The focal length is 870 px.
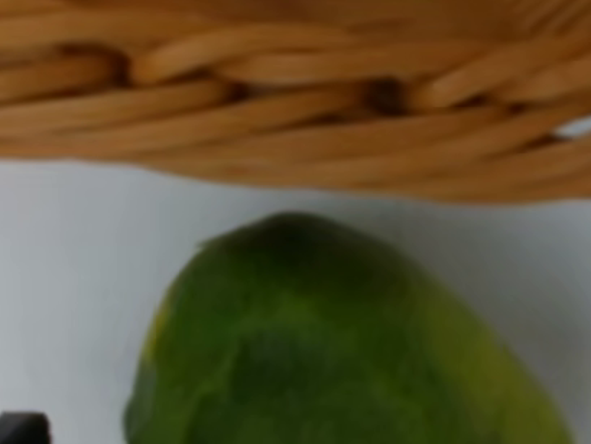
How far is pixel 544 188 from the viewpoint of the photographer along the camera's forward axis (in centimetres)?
8.0

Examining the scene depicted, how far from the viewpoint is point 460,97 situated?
78 mm

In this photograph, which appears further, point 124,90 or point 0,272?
point 0,272

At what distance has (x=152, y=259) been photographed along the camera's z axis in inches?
5.75

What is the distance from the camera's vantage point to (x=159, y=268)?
0.479ft

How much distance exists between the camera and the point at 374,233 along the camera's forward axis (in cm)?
14.4

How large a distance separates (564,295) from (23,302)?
89mm

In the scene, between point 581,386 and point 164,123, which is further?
point 581,386

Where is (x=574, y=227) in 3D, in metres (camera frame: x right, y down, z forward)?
(0.046, 0.001, 0.142)

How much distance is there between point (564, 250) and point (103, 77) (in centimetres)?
8.9

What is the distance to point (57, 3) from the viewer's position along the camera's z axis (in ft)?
0.260

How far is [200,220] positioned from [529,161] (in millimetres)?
77

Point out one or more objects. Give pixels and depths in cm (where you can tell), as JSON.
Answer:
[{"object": "green citrus fruit", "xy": [356, 412]}, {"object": "light tan basket", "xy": [314, 78], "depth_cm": 7.9}]

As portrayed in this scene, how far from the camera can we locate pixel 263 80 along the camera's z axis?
0.080 metres

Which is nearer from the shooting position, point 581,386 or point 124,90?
point 124,90

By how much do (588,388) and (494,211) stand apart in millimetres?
33

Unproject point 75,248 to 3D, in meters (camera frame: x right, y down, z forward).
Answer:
(-0.036, 0.004, 0.147)

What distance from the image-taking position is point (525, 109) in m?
0.080
